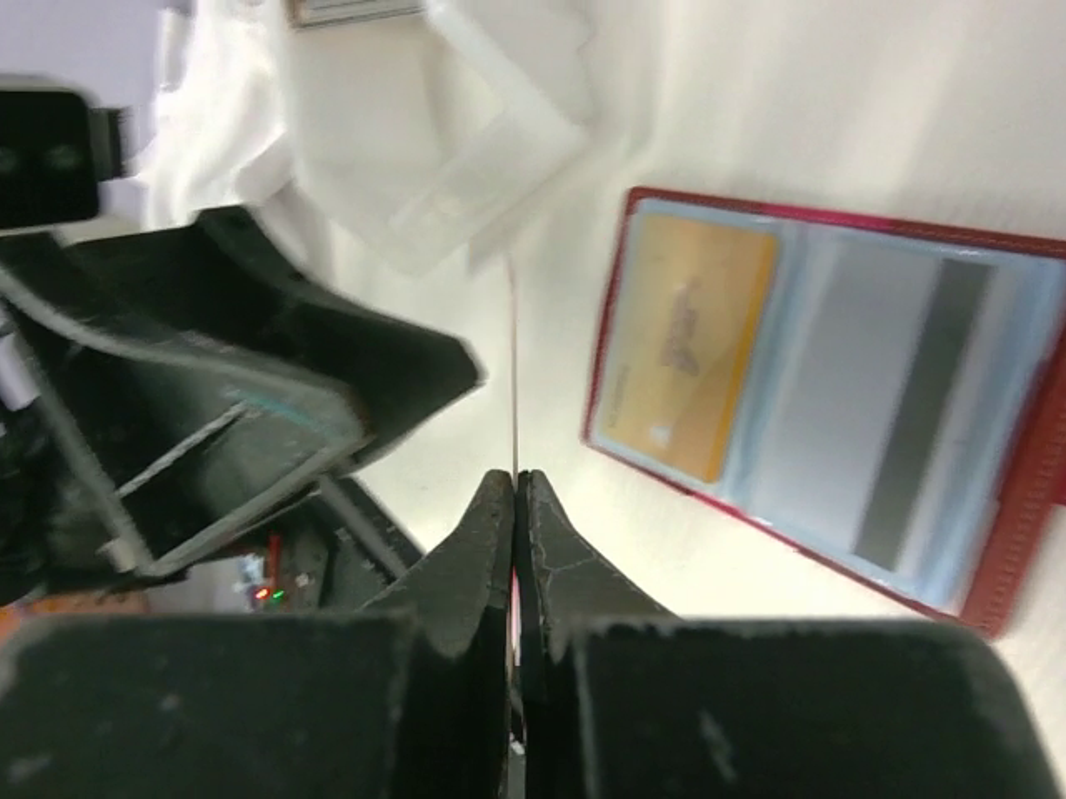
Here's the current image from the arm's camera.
Prompt: I'm curious how long the yellow-orange credit card is.
Response: 8.5 centimetres

Prompt: Given the yellow-orange credit card and the card holder @ (833, 350), return the one farther from the camera.
Response: the yellow-orange credit card

